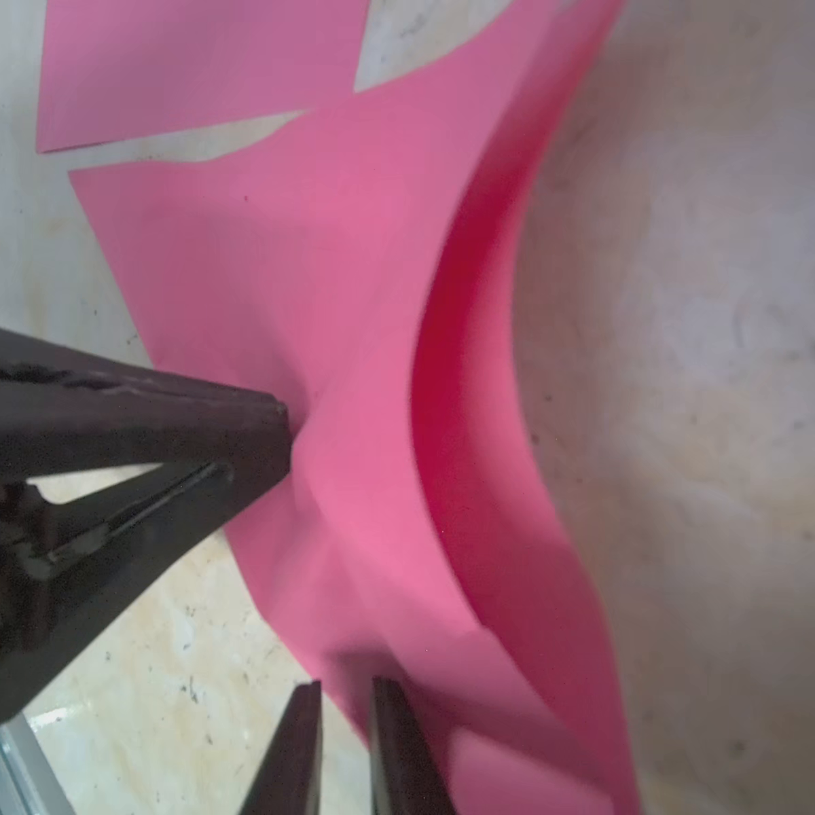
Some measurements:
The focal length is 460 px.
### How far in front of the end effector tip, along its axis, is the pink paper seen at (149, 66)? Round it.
Roughly 12 centimetres

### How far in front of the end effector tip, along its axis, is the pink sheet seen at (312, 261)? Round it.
Roughly 4 centimetres

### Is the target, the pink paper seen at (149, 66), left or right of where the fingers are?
Left

